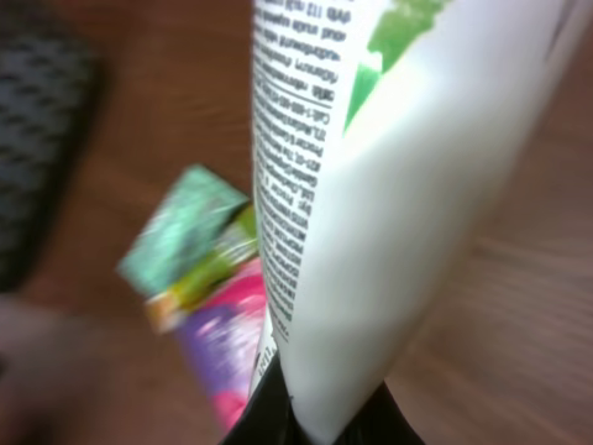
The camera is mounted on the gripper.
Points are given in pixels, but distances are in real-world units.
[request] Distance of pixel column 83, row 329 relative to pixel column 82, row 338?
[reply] 1.0 centimeters
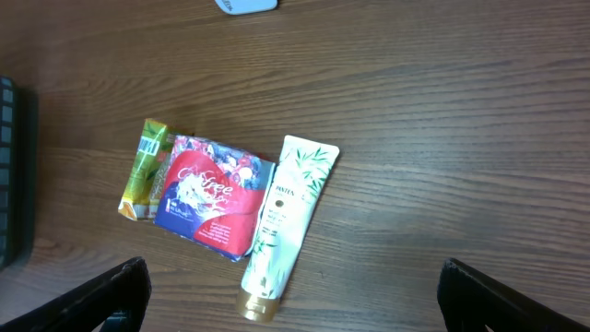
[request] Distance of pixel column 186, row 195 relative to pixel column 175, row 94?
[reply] 19.1 centimeters
